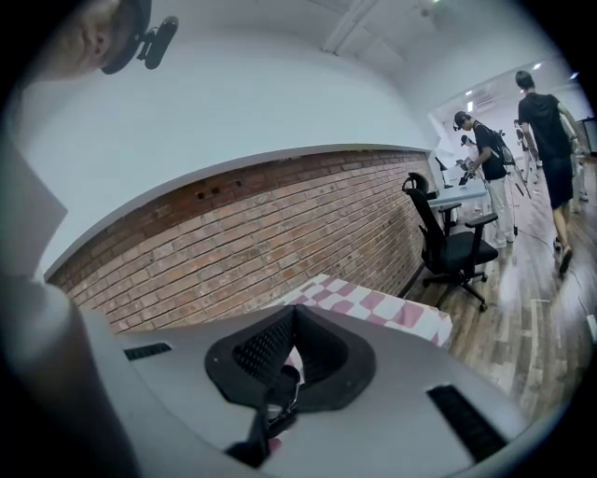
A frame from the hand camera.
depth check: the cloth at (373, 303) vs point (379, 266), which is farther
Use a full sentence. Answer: Of the cloth at (373, 303) and point (379, 266), the more distant from the viewpoint is point (379, 266).
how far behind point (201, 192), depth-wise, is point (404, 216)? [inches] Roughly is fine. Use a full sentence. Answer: The additional distance from the camera to point (404, 216), beyond point (201, 192), is 25in.
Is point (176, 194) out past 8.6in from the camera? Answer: yes
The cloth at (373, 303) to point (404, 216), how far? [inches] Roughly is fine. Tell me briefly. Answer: The cloth at (373, 303) and point (404, 216) are 48in apart.
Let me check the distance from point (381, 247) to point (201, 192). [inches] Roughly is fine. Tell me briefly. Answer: Point (381, 247) and point (201, 192) sit about 49in from each other.
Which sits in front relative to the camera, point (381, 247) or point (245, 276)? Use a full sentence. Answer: In this photo, of point (381, 247) and point (245, 276), the one closer to the camera is point (245, 276).
